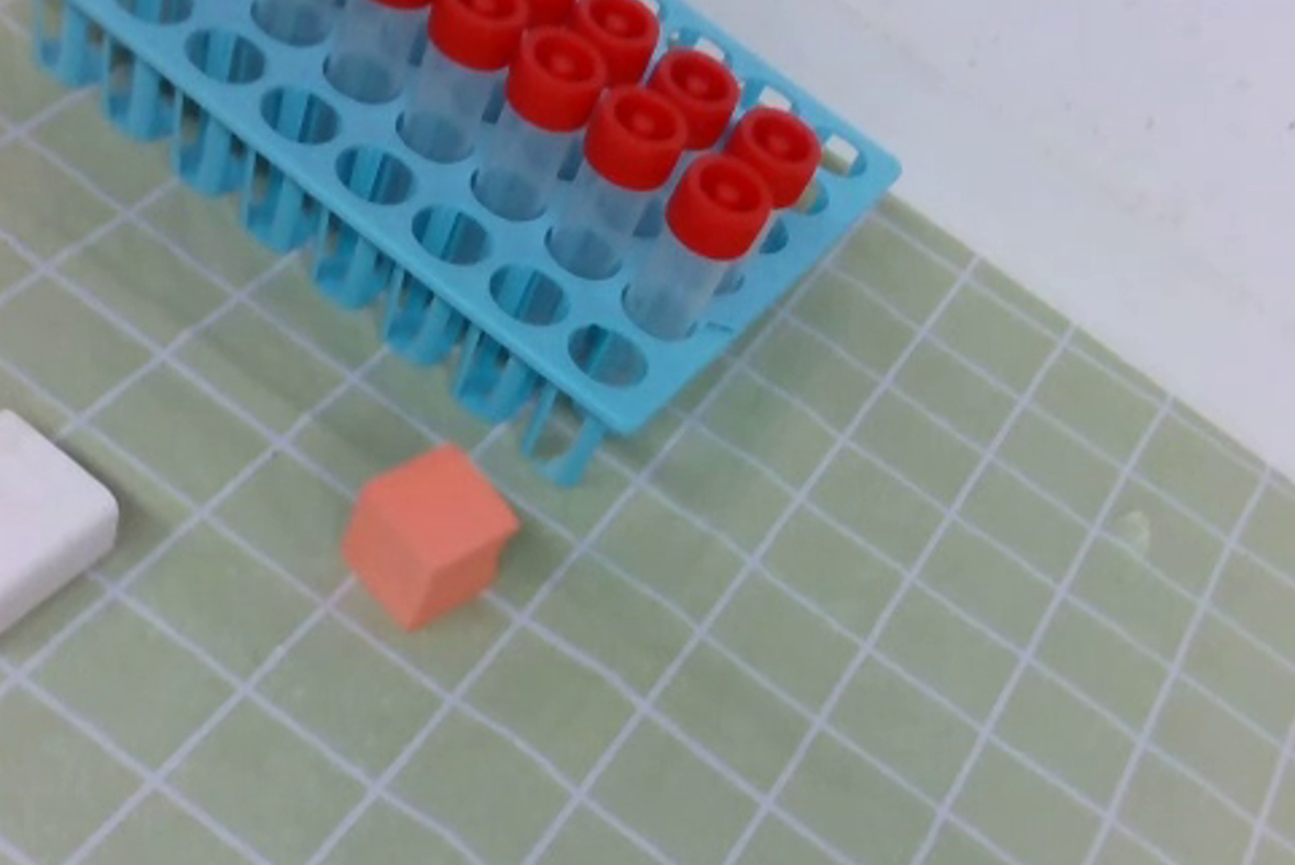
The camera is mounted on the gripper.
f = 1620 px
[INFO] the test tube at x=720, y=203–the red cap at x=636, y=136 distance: 3.2 centimetres
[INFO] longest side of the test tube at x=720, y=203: 5.9 centimetres
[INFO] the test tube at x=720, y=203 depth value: 49.0 centimetres
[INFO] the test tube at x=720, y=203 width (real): 2.3 centimetres
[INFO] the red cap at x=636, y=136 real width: 2.7 centimetres
